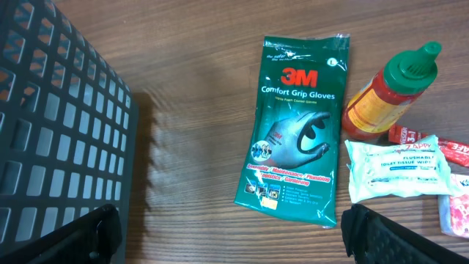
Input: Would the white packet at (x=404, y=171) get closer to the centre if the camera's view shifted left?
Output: No
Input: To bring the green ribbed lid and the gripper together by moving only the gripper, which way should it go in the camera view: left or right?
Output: Right
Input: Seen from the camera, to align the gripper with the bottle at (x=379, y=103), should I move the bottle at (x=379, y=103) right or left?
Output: Left
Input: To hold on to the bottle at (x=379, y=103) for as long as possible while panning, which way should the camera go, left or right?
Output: Right
